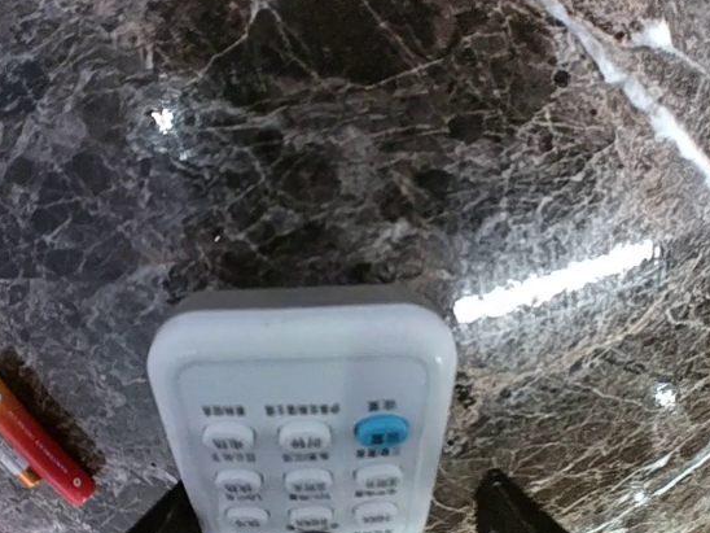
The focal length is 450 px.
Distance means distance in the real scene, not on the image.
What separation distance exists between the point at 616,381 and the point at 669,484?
8.6 cm

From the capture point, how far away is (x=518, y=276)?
8.6 centimetres

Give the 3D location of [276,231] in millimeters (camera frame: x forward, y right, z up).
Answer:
(78, -14, 6)

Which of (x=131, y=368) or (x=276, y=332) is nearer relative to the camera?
(x=276, y=332)

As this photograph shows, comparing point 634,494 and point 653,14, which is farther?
point 634,494

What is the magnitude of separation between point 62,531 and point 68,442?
0.05 m

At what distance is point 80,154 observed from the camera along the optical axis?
0.07 meters

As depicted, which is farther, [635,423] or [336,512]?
[635,423]

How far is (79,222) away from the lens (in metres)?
0.07

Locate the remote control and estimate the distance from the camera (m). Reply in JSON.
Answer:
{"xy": [306, 403], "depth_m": 0.066}

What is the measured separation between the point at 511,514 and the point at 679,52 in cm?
10.0

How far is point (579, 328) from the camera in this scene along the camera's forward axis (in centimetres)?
9.4

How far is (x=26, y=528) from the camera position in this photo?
110mm

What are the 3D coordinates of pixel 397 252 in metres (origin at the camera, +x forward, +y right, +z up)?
(0.082, 0.008, 0.003)

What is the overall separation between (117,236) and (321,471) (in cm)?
5.7

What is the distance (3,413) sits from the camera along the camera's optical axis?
0.08 m

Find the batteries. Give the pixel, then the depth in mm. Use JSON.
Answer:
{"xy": [20, 436], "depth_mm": 82}

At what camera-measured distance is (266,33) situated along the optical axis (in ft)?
0.21

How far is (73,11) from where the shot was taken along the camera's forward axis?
0.06 m
